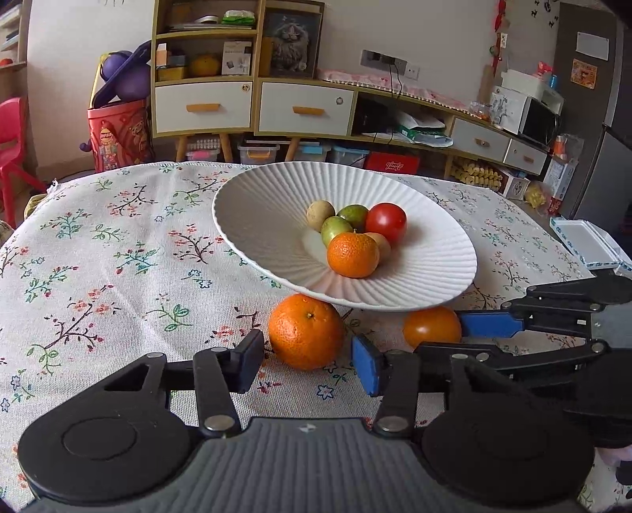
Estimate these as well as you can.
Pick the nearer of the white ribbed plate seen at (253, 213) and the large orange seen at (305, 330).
the large orange
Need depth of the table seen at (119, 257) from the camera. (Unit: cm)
19.9 cm
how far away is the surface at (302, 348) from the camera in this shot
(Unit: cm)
14.0 cm
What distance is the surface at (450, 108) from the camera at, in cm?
111.2 cm
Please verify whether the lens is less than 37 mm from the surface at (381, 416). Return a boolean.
false
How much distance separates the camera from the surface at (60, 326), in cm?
14.0 cm
